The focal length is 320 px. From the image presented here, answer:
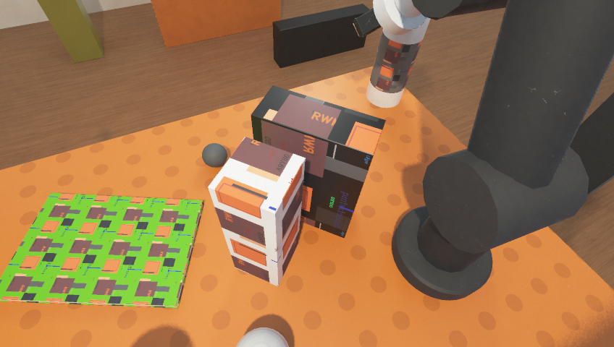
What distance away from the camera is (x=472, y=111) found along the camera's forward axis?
190.9cm

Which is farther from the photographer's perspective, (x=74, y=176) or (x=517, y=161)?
(x=74, y=176)

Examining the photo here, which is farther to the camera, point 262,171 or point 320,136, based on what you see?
point 320,136

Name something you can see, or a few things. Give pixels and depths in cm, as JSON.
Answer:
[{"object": "ball", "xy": [214, 155], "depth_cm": 54.2}, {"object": "box", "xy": [325, 149], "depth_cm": 36.4}, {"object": "book", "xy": [105, 251], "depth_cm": 45.8}]

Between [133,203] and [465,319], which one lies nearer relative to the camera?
[465,319]

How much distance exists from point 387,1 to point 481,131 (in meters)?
0.218

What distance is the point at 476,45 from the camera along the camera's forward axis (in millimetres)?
2353

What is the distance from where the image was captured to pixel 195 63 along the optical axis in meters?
2.029

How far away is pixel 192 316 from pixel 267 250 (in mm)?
161

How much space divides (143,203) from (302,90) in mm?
397

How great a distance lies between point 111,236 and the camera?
47.2 cm

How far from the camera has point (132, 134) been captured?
60.9 centimetres

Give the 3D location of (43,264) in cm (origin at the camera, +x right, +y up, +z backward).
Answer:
(-36.3, -12.6, -44.3)

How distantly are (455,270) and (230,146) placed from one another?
425 millimetres

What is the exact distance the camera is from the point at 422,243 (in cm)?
45.2

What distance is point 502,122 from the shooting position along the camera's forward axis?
0.924 ft

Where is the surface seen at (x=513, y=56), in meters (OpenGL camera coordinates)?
(0.164, 0.093, -0.255)

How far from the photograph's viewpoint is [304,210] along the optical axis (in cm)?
48.6
